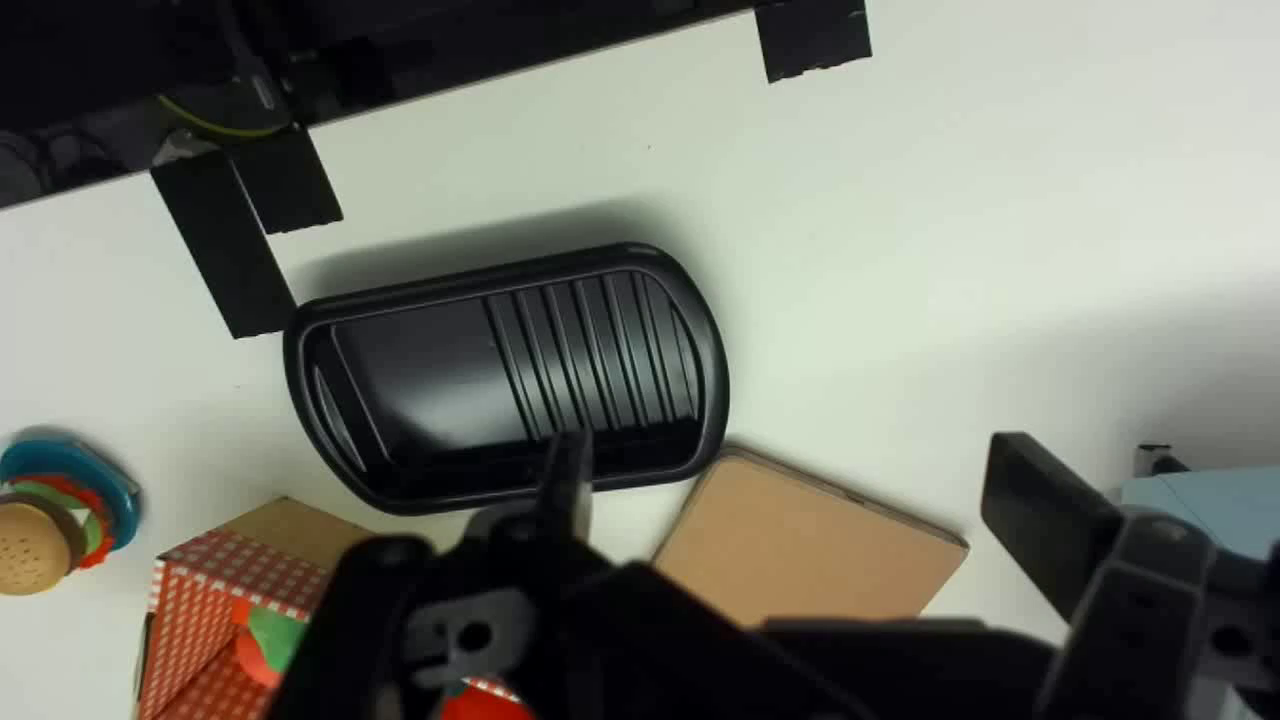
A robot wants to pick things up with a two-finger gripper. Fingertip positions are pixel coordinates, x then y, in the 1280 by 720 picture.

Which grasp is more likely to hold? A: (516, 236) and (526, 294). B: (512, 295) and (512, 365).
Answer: A

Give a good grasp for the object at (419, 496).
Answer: [[491, 231], [499, 307]]

